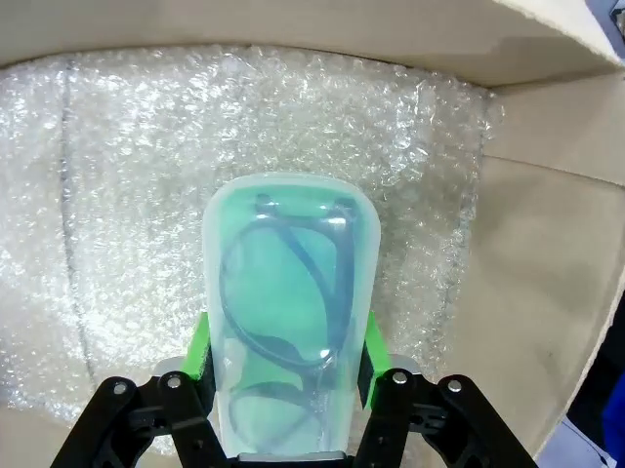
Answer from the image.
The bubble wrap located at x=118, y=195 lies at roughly 6.2 in from the camera.
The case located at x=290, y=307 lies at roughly 4.7 in from the camera.
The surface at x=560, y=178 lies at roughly 4.5 in from the camera.
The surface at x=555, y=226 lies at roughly 4.6 in from the camera.
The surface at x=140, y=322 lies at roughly 7.1 in from the camera.
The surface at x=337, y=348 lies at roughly 4.9 in from the camera.
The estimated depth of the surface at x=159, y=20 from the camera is 4.0 in.
